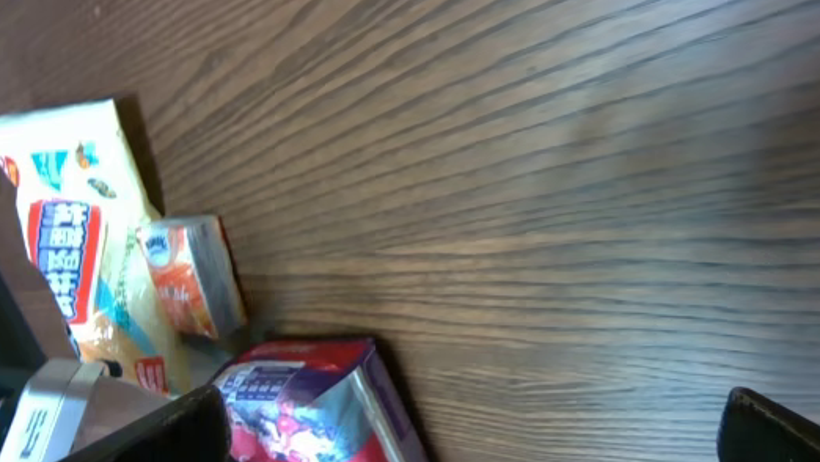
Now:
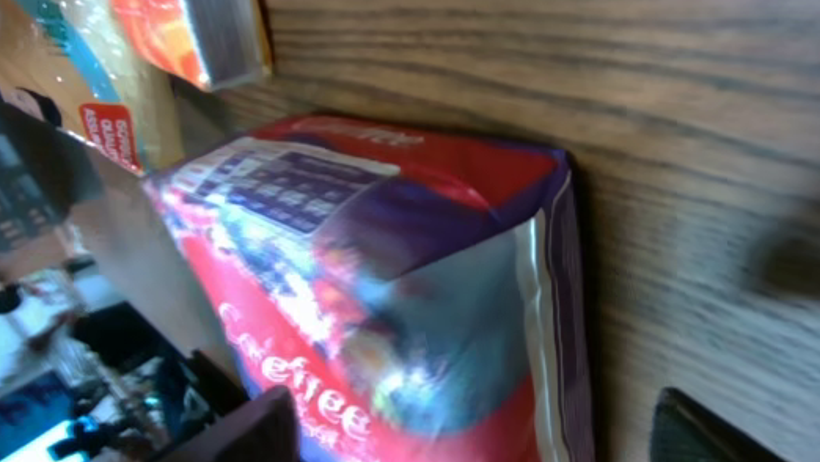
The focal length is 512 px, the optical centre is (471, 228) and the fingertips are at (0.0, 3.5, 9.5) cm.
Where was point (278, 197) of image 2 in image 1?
[258, 389]
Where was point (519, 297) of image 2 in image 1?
[357, 400]
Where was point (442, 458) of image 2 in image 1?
out of view
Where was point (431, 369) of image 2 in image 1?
[328, 437]
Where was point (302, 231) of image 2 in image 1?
[270, 400]
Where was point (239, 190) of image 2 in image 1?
[240, 393]
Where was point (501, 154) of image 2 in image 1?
[345, 346]
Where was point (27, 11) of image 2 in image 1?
[109, 317]
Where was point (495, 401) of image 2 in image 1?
[359, 445]
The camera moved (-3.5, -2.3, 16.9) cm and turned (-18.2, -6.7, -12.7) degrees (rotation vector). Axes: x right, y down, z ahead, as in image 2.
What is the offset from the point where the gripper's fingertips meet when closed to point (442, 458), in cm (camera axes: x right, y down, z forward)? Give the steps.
In image 1: out of view, so can't triangulate
Estimated depth ~ 9.6 cm
Right of the camera = (x - centre x) * depth / focal length = (442 - 471) * 9.6 / 512 = -0.5 cm
Down from the camera = (y - centre y) * depth / focal length = (458 - 228) * 9.6 / 512 = 4.3 cm
From the fingertips = (right, down, depth) - fingertips = (-0.5, 4.3, 9.6) - (0.0, 3.5, 9.5) = (-0.5, 0.8, 0.1) cm
Between the fingers? yes
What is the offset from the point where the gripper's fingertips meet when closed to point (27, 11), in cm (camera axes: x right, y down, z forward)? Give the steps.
In image 1: (109, 317)
Lens distortion: small
With the camera's turn undone = (109, 317) rotated by (18.2, 6.7, 12.7) degrees = (194, 82)
Shift in x = 194 - 27 = 167 px
Pixels from centre = 194 - 471 = -277 px
Depth = (focal length * move right - pixels from centre * move ahead) / shift = (512 * (-3.5) - (-277) * 16.9) / 167 = (-1792 - (-4681.3)) / 167 = 2889.3 / 167 = 17.3 cm
Right of the camera ~ -15.2 cm
Down from the camera ~ -7.4 cm
From the fingertips = (right, down, depth) - fingertips = (-15.2, -7.4, 17.3) - (0.0, 3.5, 9.5) = (-15.2, -10.9, 7.8) cm
Between the fingers? no
